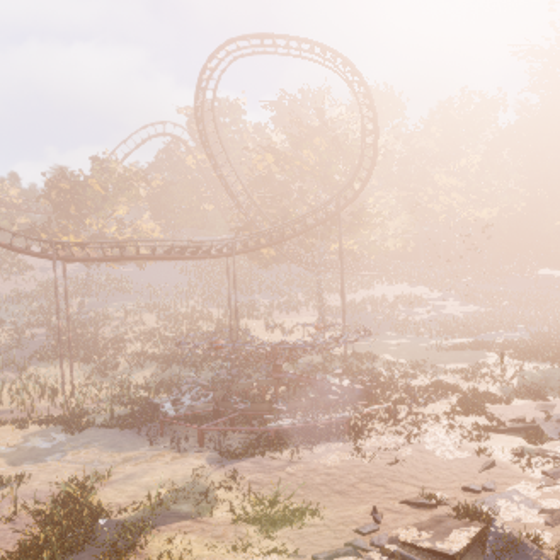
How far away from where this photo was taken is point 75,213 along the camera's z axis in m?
54.4

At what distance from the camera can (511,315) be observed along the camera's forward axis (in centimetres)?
6013

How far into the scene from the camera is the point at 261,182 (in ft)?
171

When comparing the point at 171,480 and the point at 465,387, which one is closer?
the point at 171,480

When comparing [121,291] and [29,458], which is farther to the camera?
[121,291]

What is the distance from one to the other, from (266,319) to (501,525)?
145 ft

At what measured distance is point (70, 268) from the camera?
77.9m

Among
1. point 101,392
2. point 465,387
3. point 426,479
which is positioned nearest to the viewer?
point 426,479

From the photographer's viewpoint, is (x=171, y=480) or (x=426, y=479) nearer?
(x=426, y=479)

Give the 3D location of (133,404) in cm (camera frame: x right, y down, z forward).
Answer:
(-814, 722, 3248)

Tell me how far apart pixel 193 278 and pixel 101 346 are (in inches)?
1107

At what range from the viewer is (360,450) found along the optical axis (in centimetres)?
2041

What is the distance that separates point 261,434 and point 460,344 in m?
25.5

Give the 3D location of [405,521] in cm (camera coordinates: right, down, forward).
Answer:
(360, 685, 1470)

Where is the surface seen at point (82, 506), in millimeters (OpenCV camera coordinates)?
(-5767, 6822, 16989)

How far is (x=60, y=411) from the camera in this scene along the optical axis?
32839 millimetres

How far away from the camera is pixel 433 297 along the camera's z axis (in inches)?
2702

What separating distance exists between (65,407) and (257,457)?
17.1 m

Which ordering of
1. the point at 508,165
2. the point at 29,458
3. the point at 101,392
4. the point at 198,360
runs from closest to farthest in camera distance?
the point at 29,458 < the point at 101,392 < the point at 198,360 < the point at 508,165

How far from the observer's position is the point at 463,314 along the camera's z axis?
6084cm

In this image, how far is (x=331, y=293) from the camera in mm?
71420

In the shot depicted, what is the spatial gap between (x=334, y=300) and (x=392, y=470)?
49.6 metres

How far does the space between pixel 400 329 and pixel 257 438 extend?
35.3m
